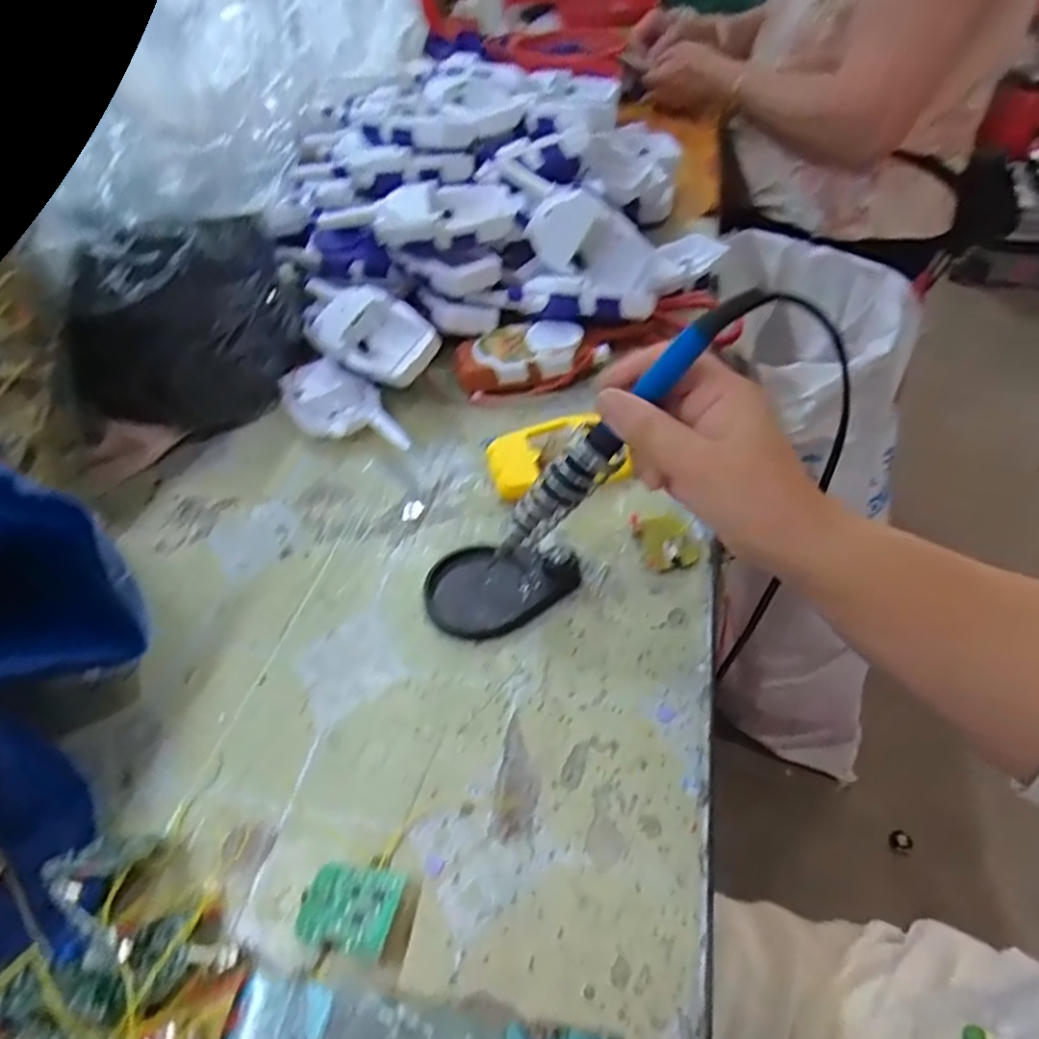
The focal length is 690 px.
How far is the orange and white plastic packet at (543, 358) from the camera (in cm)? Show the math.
Edges: (453, 365), (611, 350)
Actual size ≈ 12.8 cm
Size in the image = √((611 − 453)² + (365 − 350)²) = 159 px
Depth = focal length × actual size / size in the image = 690 × 12.8 / 159 = 55.5 cm
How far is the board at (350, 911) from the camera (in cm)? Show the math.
Edges: (303, 895), (394, 919)
Actual size ≈ 4.1 cm
Size in the image = √((394 − 303)² + (919 − 895)²) = 94 px
Depth = focal length × actual size / size in the image = 690 × 4.1 / 94 = 30.1 cm
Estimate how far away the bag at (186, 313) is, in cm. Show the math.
Edges: (63, 326), (301, 326)
Actual size ≈ 18.1 cm
Size in the image = 301 − 63 = 238 px
Depth = focal length × actual size / size in the image = 690 × 18.1 / 238 = 52.5 cm
